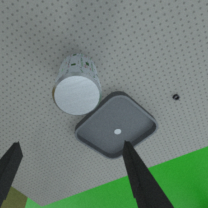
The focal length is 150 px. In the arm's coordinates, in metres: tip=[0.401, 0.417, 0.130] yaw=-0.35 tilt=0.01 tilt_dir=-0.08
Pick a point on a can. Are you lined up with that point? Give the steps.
Can: at (77, 86)
Spot straight below the gripper: (75, 91)
Offset right in the image: about 0.001 m
Offset up in the image: about 0.008 m
Image right, in the arm's axes = (cos(yaw), sin(yaw)) = (cos(-0.35), sin(-0.35)) = (0.939, -0.343)
Image up, in the arm's axes = (-sin(yaw), cos(yaw)) = (0.343, 0.939)
Move = offset right * image right + offset up * image up = 0.001 * (0.939, -0.343) + 0.008 * (0.343, 0.939) = (0.004, 0.007) m
Target = tip + move = (0.401, 0.417) + (0.004, 0.007) = (0.405, 0.424) m
Length of the move = sqrt(0.004^2 + 0.007^2) = 0.008 m
Lined up (within 0.02 m)? 0.008 < 0.02, so yes
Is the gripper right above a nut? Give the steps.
Nut: at (176, 98)
Spot straight below the gripper: (75, 91)
Offset right in the image: about 0.229 m
Offset up in the image: about -0.079 m
Image right, in the arm's axes = (cos(yaw), sin(yaw)) = (cos(-0.35), sin(-0.35)) = (0.939, -0.343)
Image up, in the arm's axes = (-sin(yaw), cos(yaw)) = (0.343, 0.939)
Move = offset right * image right + offset up * image up = 0.229 * (0.939, -0.343) + (-0.079) * (0.343, 0.939) = (0.188, -0.153) m
Target = tip + move = (0.401, 0.417) + (0.188, -0.153) = (0.589, 0.264) m
Length of the move = sqrt(0.188^2 + (-0.153)^2) = 0.242 m
Lined up (within 0.02 m)? 0.242 >= 0.02, so no
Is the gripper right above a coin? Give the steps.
Coin: at (117, 131)
Spot straight below the gripper: (75, 91)
Offset right in the image: about 0.100 m
Offset up in the image: about -0.177 m
Image right, in the arm's axes = (cos(yaw), sin(yaw)) = (cos(-0.35), sin(-0.35)) = (0.939, -0.343)
Image up, in the arm's axes = (-sin(yaw), cos(yaw)) = (0.343, 0.939)
Move = offset right * image right + offset up * image up = 0.100 * (0.939, -0.343) + (-0.177) * (0.343, 0.939) = (0.033, -0.201) m
Target = tip + move = (0.401, 0.417) + (0.033, -0.201) = (0.434, 0.216) m
Length of the move = sqrt(0.033^2 + (-0.201)^2) = 0.204 m
Lined up (within 0.02 m)? 0.204 >= 0.02, so no
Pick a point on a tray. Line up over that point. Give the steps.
Tray: at (113, 120)
Spot straight below the gripper: (75, 91)
Offset right in the image: about 0.087 m
Offset up in the image: about -0.141 m
Image right, in the arm's axes = (cos(yaw), sin(yaw)) = (cos(-0.35), sin(-0.35)) = (0.939, -0.343)
Image up, in the arm's axes = (-sin(yaw), cos(yaw)) = (0.343, 0.939)
Move = offset right * image right + offset up * image up = 0.087 * (0.939, -0.343) + (-0.141) * (0.343, 0.939) = (0.033, -0.162) m
Target = tip + move = (0.401, 0.417) + (0.033, -0.162) = (0.434, 0.255) m
Length of the move = sqrt(0.033^2 + (-0.162)^2) = 0.165 m
Lined up before the move (within 0.02 m)? 0.165 >= 0.02, so no
